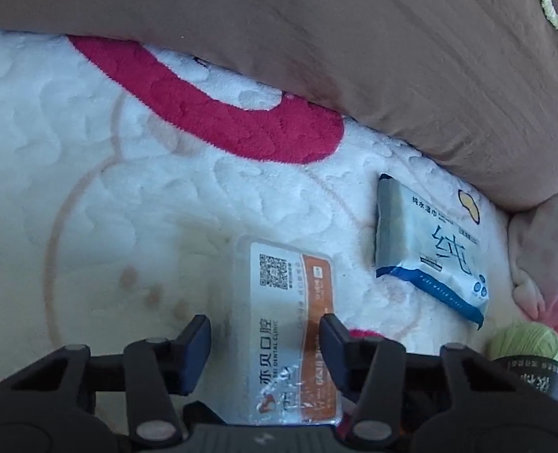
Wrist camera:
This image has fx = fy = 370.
Prompt: point (330, 37) further than 4 in from cam
Response: yes

Prompt: Point (89, 161) to point (330, 37), how far (inches)? No need to be exact. Reply in plain English.
Response: Going straight from point (89, 161) to point (330, 37) covers 6 in.

Prompt: What's the z-distance of point (119, 49) from the camera (inches)? No need to be exact. Reply in plain English.
Response: The estimated depth of point (119, 49) from the camera is 7 in.

Prompt: What is the Euclidean distance between point (119, 49) and point (16, 390) (inches)? No need to be exact. Reply in plain English.
Response: Point (119, 49) and point (16, 390) are 8 in apart.

Prompt: Less than 4 in between the lens and point (274, 9)?
Response: no

Prompt: Is the separation between point (89, 161) and the camera under 4.7 in?
Response: no

Prompt: Compute the depth of point (291, 119) in camera coordinates. Measure in inches. No need to be exact. Reply in plain English.
Response: From where the picture was taken, point (291, 119) is about 9 in away.

